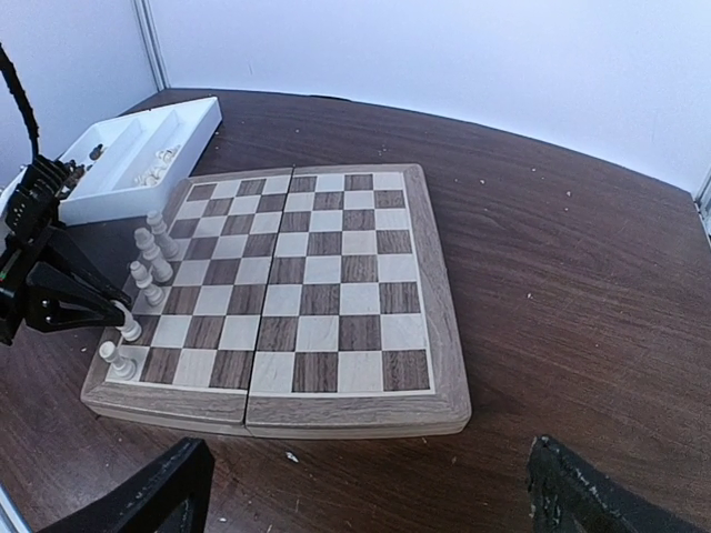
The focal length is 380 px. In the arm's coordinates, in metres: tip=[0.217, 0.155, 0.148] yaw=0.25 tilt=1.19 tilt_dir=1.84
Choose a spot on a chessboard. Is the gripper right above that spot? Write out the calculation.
Chessboard: pixel (304, 322)
Where the gripper would land: (375, 518)
Gap right in the picture: about -0.048 m
Gap up in the picture: about 0.132 m
Picture right, in the arm's axes = (cos(yaw), sin(yaw)) = (cos(0.25), sin(0.25)) = (0.969, 0.247)
Picture up, in the arm's axes = (-sin(yaw), cos(yaw)) = (-0.247, 0.969)
Move = gap right * picture right + gap up * picture up = -0.048 * (0.969, 0.247) + 0.132 * (-0.247, 0.969) = (-0.079, 0.116) m
Target = tip + move = (0.217, 0.155) + (-0.079, 0.116) = (0.138, 0.271) m
Length of the move = sqrt((-0.079)^2 + 0.116^2) = 0.140 m
Lined up (within 0.02 m)? 0.140 >= 0.02, so no
